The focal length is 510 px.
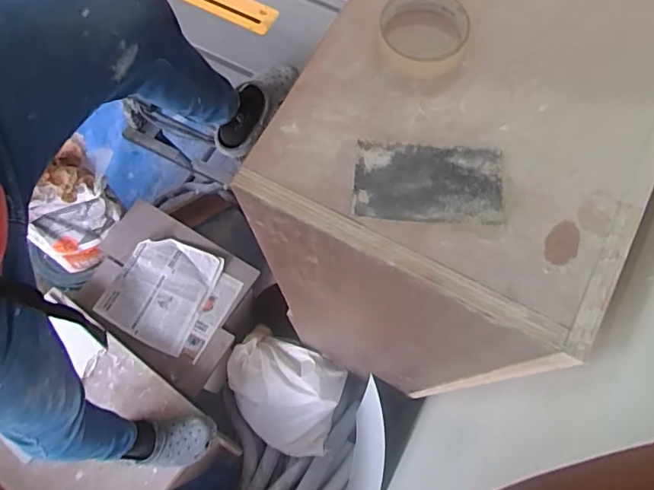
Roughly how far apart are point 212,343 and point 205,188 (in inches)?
20.25

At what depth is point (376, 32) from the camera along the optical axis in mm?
494

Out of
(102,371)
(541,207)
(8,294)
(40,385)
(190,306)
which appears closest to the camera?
(541,207)

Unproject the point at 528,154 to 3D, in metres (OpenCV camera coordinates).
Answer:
(0.178, -0.080, 0.452)

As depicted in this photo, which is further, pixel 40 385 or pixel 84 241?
pixel 84 241

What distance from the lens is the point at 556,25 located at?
0.493m

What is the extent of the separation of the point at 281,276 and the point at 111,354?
2.872 ft

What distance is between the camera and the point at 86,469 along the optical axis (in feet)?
4.205

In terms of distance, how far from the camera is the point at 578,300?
40.9 centimetres

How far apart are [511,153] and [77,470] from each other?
4.303 ft

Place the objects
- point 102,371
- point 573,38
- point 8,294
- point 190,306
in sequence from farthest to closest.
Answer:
point 190,306 → point 102,371 → point 8,294 → point 573,38

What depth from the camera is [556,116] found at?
461 millimetres

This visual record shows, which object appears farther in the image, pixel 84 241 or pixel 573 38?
pixel 84 241

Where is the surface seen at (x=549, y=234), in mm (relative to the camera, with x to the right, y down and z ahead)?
(187, -9, 432)

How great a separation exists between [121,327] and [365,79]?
3.857ft

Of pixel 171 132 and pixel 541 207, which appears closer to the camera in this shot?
pixel 541 207

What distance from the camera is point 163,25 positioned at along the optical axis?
742mm

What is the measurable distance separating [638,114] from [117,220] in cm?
144.9

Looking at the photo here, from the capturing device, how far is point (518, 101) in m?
0.469

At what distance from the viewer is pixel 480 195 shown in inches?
17.27

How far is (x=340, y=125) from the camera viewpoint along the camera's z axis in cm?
46.7

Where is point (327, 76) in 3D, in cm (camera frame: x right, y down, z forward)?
(0.0, -15.9, 48.4)

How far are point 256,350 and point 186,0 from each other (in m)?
1.005
